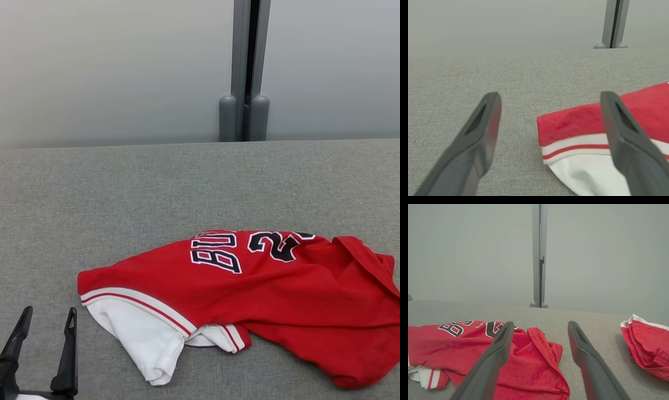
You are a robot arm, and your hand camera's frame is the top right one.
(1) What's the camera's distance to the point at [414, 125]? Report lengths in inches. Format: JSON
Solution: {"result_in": 11.3}
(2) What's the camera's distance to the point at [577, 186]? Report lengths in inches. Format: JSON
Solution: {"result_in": 8.2}
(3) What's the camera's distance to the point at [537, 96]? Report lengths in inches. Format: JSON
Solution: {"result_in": 12.7}
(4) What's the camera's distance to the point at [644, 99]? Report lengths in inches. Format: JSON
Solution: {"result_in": 8.8}
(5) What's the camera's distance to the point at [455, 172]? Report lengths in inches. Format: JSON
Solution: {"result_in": 2.8}
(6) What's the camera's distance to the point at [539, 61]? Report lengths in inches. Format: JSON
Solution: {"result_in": 16.6}
